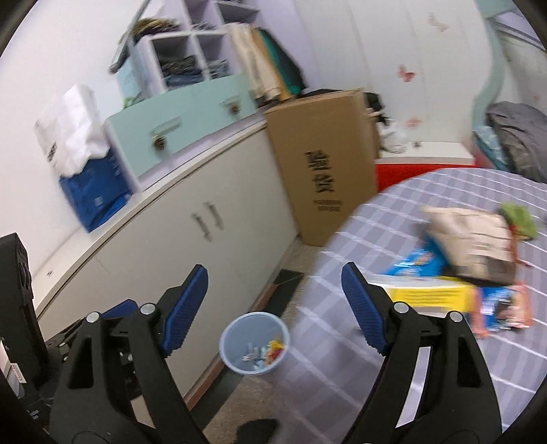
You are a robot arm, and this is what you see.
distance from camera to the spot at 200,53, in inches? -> 28.8 in
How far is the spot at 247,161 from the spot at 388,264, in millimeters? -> 781 mm
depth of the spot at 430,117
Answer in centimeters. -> 105.0 cm
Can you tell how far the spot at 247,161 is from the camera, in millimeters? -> 896 mm
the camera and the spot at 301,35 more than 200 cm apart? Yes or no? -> no
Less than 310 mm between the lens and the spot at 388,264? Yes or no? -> yes
